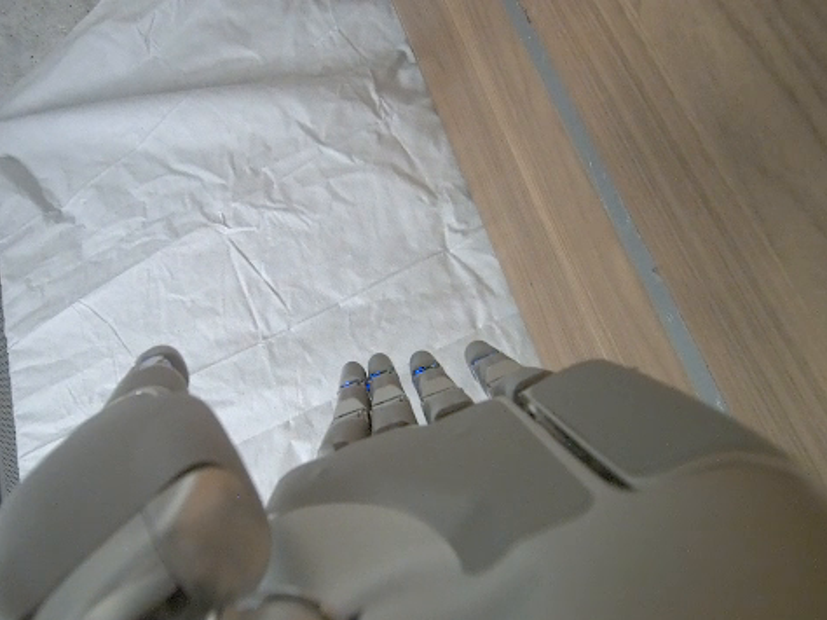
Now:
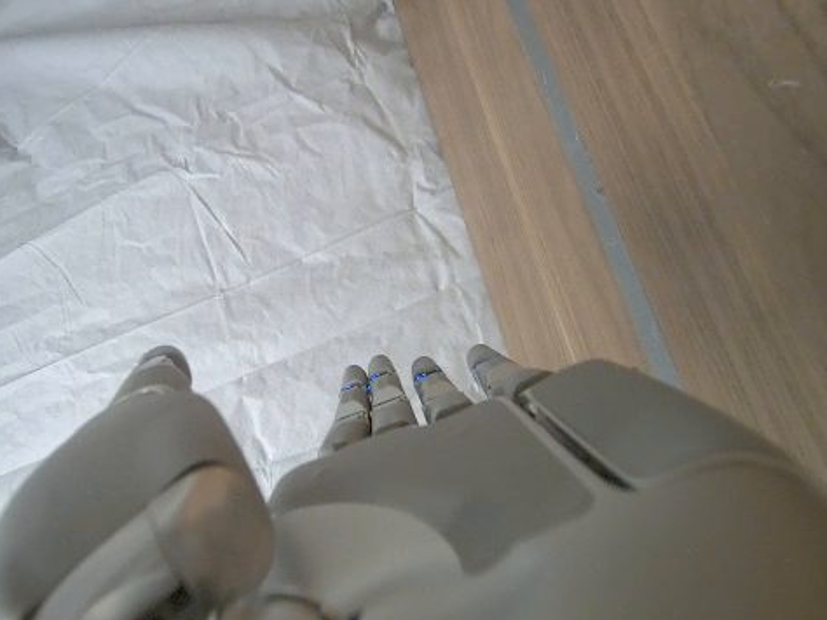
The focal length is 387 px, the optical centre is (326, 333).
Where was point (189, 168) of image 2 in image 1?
[227, 223]
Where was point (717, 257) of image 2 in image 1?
[785, 354]
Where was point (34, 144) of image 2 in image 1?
[77, 205]
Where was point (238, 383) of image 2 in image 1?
[285, 427]
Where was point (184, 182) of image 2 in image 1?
[222, 236]
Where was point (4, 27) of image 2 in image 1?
[45, 98]
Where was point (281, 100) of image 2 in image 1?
[312, 154]
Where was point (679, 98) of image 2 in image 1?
[738, 215]
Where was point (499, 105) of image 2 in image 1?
[539, 171]
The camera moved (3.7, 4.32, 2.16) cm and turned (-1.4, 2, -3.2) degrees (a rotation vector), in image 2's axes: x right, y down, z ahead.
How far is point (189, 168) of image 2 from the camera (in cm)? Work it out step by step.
Match in image 1: (227, 223)
Lens distortion: small, but non-square pixels can throw off triangulation
Estimated depth ~ 58.3 cm
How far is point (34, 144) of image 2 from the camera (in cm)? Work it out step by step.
Match in image 1: (77, 205)
Lens distortion: small, but non-square pixels can throw off triangulation
Estimated depth ~ 68.3 cm
